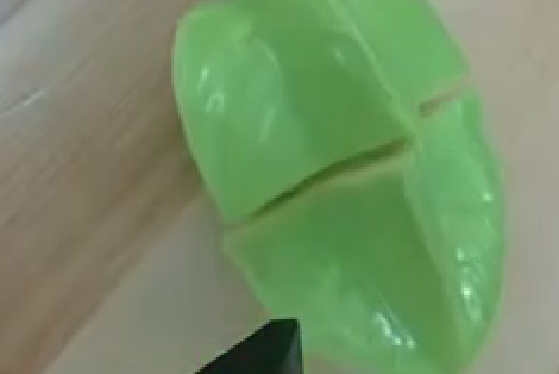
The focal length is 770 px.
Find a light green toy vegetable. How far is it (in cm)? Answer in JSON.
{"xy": [331, 120], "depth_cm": 11.7}
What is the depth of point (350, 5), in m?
0.116
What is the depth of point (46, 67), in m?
0.135
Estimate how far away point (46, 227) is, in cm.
13.6
